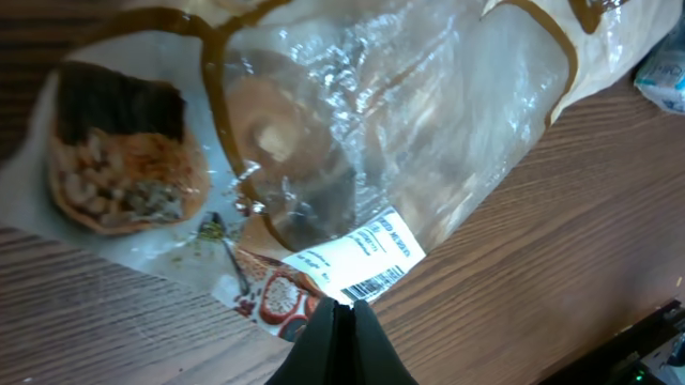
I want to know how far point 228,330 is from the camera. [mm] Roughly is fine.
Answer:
Point 228,330 sits about 145 mm away.
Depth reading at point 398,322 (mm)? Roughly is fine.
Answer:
It's roughly 193 mm from the lens.
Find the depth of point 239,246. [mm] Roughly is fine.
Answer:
113 mm, roughly.
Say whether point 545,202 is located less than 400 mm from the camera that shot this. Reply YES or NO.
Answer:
YES.
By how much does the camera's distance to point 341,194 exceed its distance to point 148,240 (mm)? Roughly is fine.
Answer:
By about 26 mm.
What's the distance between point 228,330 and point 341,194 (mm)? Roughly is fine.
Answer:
About 77 mm.
